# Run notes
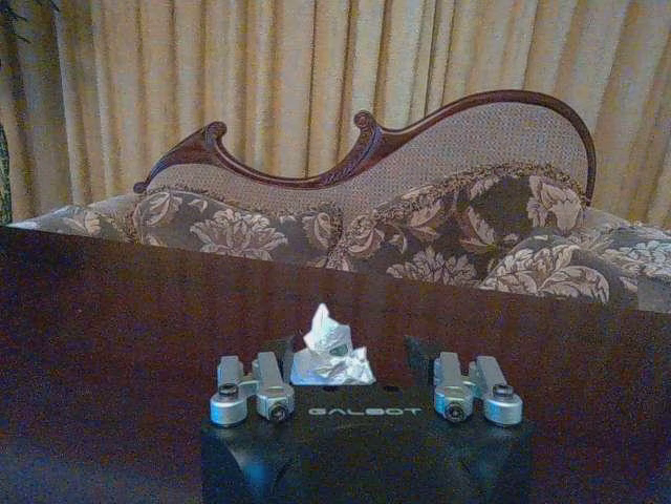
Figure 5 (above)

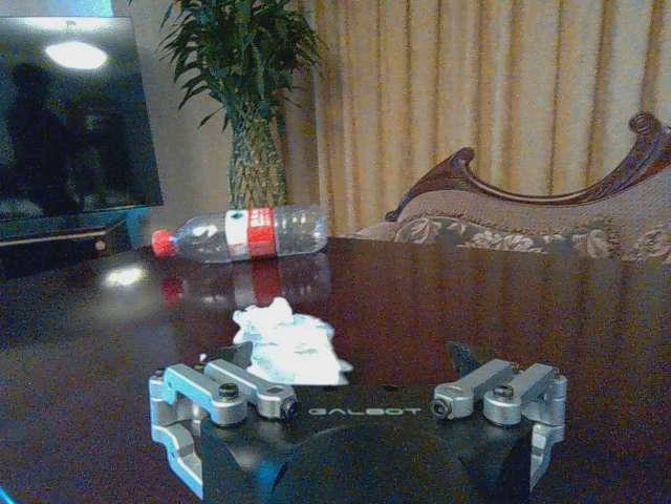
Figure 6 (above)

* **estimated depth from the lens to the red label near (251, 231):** 48.1 cm
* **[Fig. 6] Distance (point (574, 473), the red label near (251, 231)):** 38.8 cm
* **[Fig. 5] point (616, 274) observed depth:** 75.7 cm
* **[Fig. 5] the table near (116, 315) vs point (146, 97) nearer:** the table near (116, 315)
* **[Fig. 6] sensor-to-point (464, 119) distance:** 205.5 cm
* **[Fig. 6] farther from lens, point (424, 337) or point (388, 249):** point (388, 249)
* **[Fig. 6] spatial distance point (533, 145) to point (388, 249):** 175.0 cm
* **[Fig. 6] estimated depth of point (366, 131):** 239.8 cm
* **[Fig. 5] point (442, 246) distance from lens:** 123.1 cm
